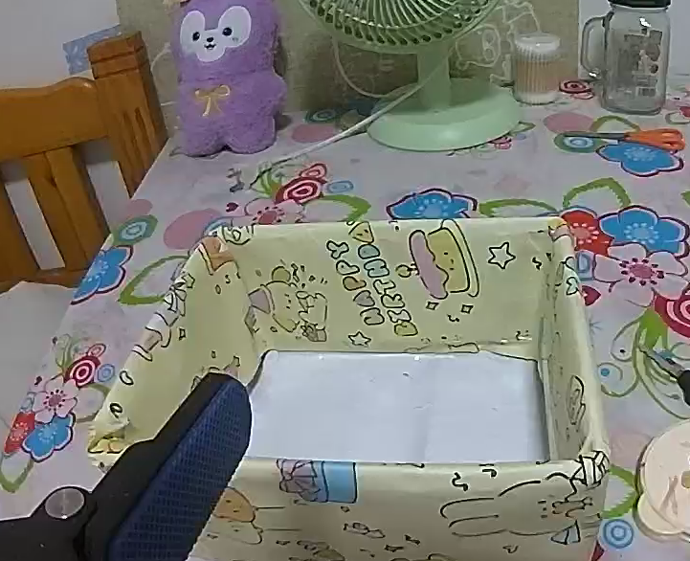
Q: Camera-to-pixel (316,266) range (inches)? Reply in plain English.
A: It's roughly 12.6 inches from the lens.
Q: Is the yellow box at (353,484) set back farther from the camera than pixel (616,0)? Return a boolean.
A: false
Q: Distance of pixel (503,509) from the lens (inches)? Reply in plain English.
A: It's roughly 7.2 inches from the lens.
Q: For this image, is pixel (677,460) less than 5 inches away from the camera? Return a boolean.
A: false
Q: What's the camera's distance to pixel (161,468) (inches)? Reply in plain English.
A: It's roughly 3.4 inches from the lens.
